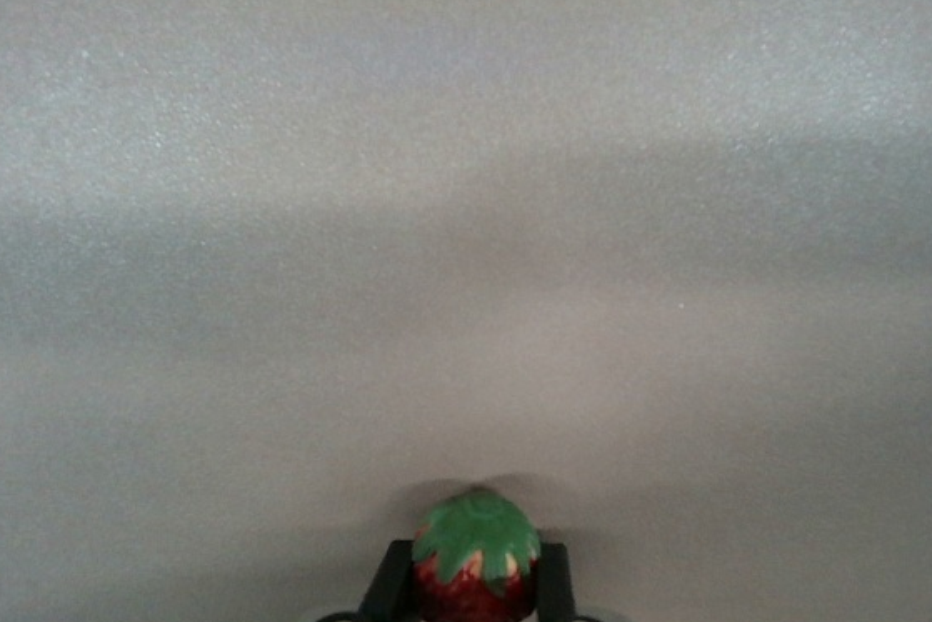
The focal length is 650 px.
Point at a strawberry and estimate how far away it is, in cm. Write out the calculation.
Position in the image: (476, 546)
Edges: (414, 565), (534, 565)
Span in the image = 534 - 414 = 120 px
Real span ≈ 2.7 cm
Distance from the camera = focal length × real span / span in the image = 650 × 2.7 / 120 = 14.6 cm
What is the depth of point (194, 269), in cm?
14.2
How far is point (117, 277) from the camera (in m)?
0.142
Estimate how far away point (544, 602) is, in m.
0.131
